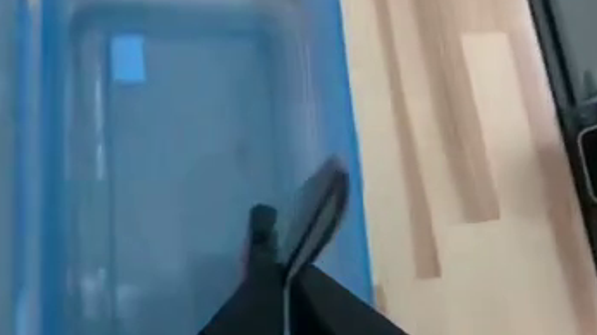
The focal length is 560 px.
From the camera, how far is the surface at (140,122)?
Approximately 26.6 centimetres

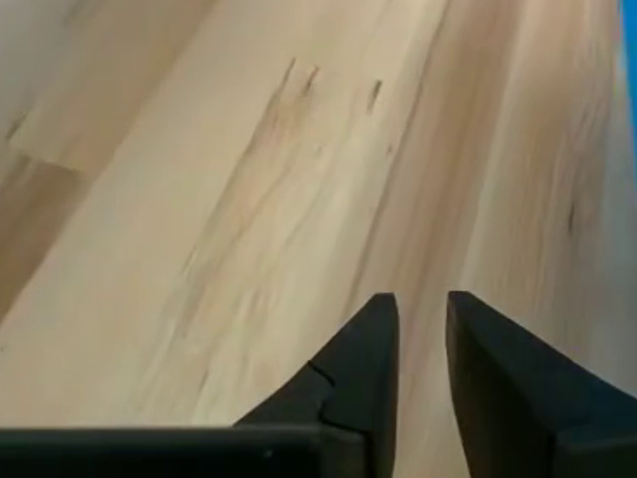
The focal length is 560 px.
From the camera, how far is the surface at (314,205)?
Approximately 19.0 centimetres

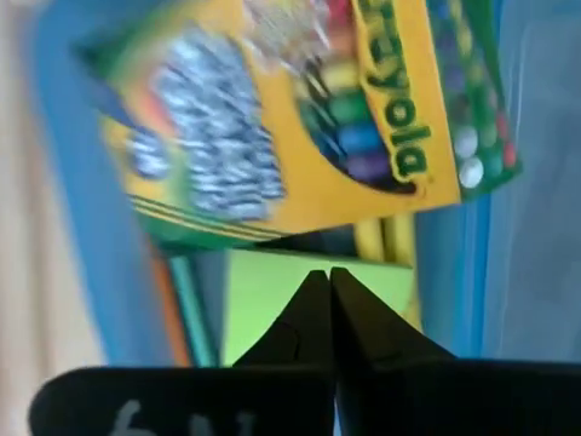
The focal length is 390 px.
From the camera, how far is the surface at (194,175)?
Approximately 11.3 centimetres

